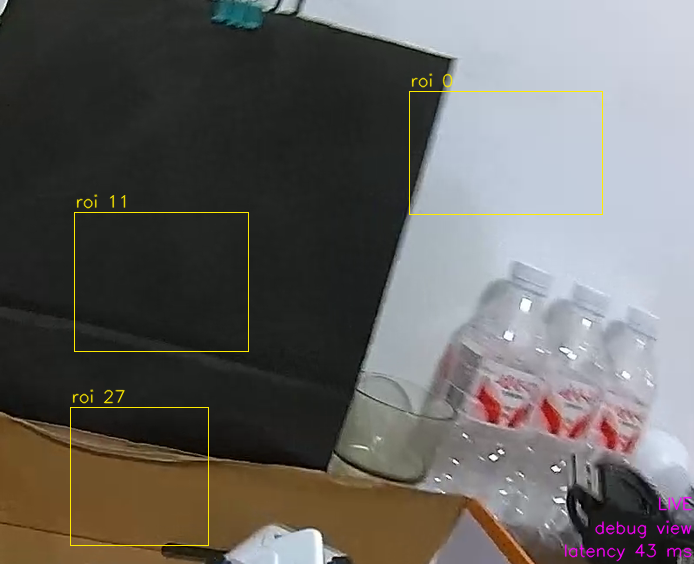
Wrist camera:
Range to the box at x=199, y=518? 35.5 cm
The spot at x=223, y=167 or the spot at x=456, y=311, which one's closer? The spot at x=223, y=167
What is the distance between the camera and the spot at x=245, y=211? 35.0 cm
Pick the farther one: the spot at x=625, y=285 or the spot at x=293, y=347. The spot at x=625, y=285
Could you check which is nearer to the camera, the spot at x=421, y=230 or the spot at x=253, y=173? The spot at x=253, y=173
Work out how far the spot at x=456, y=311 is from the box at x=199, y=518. 26.2 cm
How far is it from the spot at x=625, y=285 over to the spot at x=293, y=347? 33.7 cm
